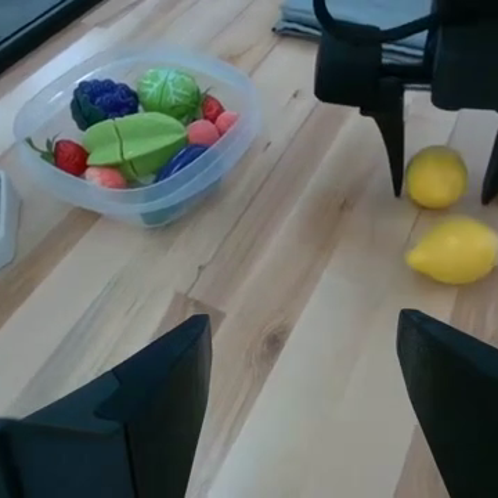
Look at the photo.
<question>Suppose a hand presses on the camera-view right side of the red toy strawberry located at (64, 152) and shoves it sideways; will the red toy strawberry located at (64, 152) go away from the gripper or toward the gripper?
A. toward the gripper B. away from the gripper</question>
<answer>B</answer>
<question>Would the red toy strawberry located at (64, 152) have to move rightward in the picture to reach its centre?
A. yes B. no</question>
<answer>A</answer>
